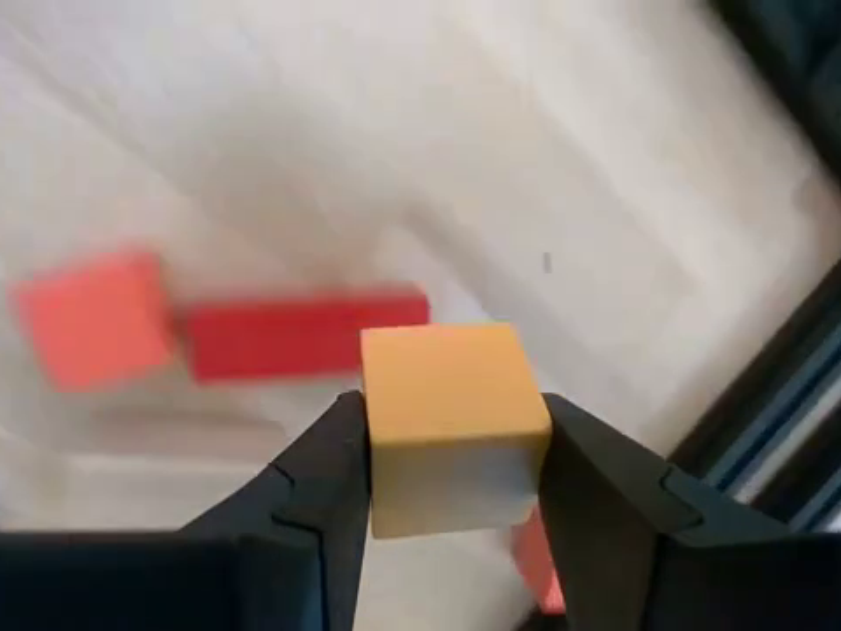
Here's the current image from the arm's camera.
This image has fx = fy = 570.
Input: Which direction of camera yaw, right or left, would take the light red cube at (97, 316) farther from the middle of the image? Answer in JSON.
Output: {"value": "right"}
Input: If one person said the small orange cube at (449, 418) is left of the light red cube at (97, 316) and another said the light red cube at (97, 316) is left of the small orange cube at (449, 418), which claim would be wrong, the second claim or the first claim? Answer in JSON.
Output: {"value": "the first claim"}
Input: After turning the image 90 degrees counterclockwise, is the red brick at (303, 337) below or above the small orange cube at (449, 418)? Answer in JSON.
Output: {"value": "below"}
Input: Compared with the light red cube at (97, 316), does the small orange cube at (449, 418) have more room between it and the photo's bottom edge? Answer in JSON.
Output: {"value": "no"}
Input: If a radar at the camera scanned the scene, which of the small orange cube at (449, 418) or the red brick at (303, 337) would give the longer echo delay? Answer in JSON.
Output: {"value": "the red brick"}
Input: When handing tools across in bottom-to-top image order, which of the light red cube at (97, 316) or the small orange cube at (449, 418) passes over first? Answer in JSON.
Output: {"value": "the small orange cube"}
